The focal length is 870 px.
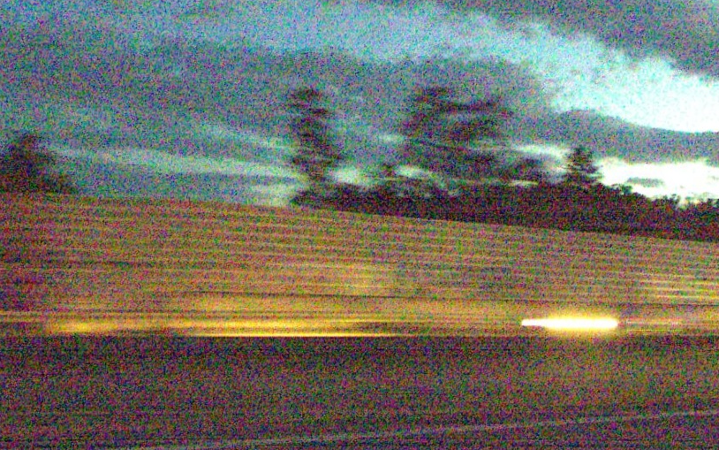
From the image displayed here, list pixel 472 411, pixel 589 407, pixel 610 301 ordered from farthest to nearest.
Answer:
pixel 610 301
pixel 589 407
pixel 472 411

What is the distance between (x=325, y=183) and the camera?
228 ft

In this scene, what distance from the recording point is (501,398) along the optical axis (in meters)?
11.8

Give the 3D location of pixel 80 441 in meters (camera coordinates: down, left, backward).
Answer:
(2.04, 2.74, -8.37)

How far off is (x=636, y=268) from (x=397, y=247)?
13553 mm

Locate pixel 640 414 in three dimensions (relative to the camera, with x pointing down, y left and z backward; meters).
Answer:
(2.47, -3.84, -11.72)

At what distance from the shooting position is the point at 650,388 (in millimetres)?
13371

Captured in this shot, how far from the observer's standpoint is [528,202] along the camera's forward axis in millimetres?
63368

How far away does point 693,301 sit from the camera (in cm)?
4329

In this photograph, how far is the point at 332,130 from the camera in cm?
6786

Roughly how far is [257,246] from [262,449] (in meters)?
23.0

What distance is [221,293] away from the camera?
3013 cm

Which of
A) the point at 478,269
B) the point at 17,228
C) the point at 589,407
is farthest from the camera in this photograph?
the point at 478,269

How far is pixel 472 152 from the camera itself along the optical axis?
59775mm

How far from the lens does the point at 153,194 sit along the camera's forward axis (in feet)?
96.6

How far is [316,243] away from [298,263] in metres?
1.05

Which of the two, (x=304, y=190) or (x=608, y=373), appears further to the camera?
(x=304, y=190)

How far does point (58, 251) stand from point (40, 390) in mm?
19789

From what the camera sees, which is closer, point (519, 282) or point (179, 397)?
point (179, 397)

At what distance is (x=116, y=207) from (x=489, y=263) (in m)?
15.8

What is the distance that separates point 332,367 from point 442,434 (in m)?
1.87

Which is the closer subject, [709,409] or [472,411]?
[472,411]

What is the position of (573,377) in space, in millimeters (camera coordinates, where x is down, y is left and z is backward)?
(2160, -3157, -12703)
